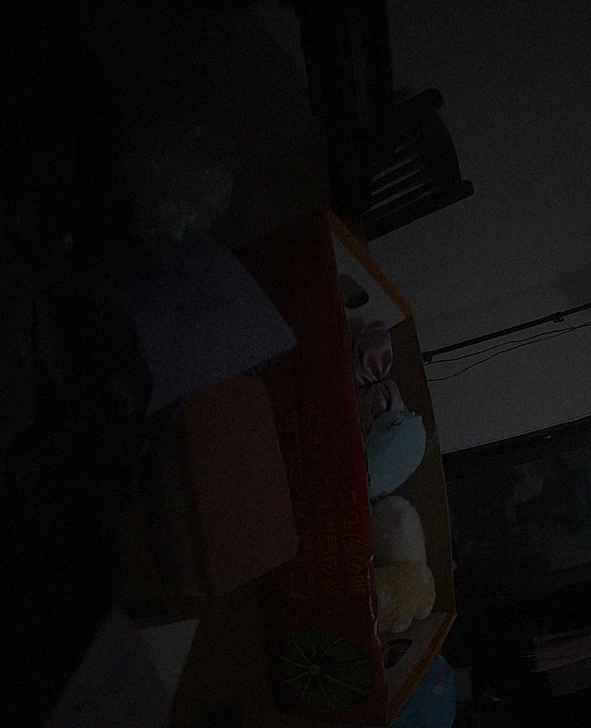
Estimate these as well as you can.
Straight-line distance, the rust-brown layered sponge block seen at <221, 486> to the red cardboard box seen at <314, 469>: 70 mm.
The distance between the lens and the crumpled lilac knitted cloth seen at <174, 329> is 145 mm.
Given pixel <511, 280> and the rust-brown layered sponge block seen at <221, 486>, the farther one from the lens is pixel <511, 280>.
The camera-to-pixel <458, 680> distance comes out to 2539 mm.
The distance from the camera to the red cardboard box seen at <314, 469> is 235 mm.
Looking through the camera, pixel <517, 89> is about 737 mm away.
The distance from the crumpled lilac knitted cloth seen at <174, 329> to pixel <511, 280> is 1773 mm.
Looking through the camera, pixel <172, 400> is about 146 mm away.
